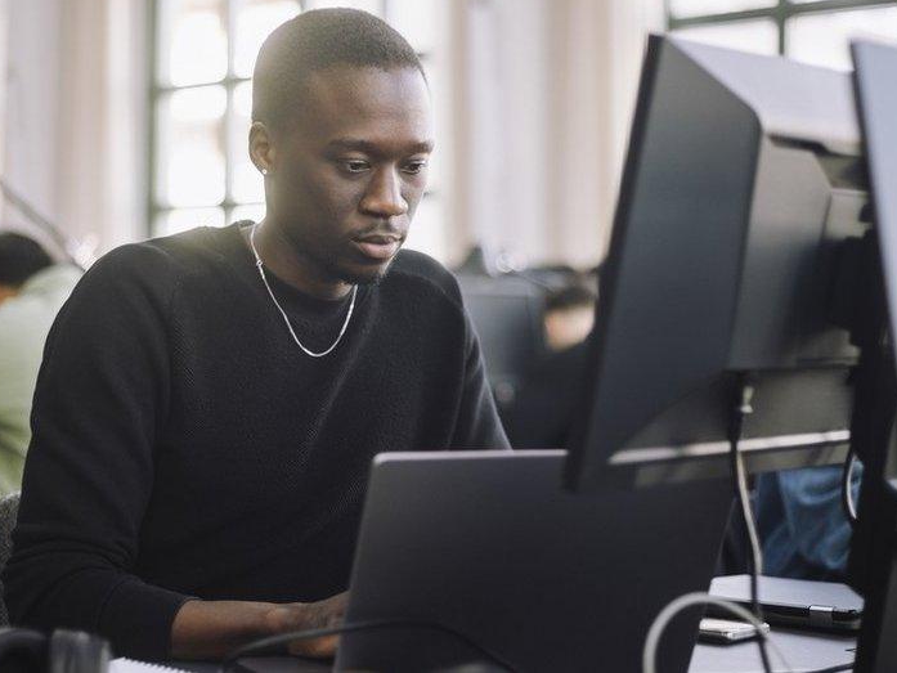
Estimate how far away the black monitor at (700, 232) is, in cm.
81.7
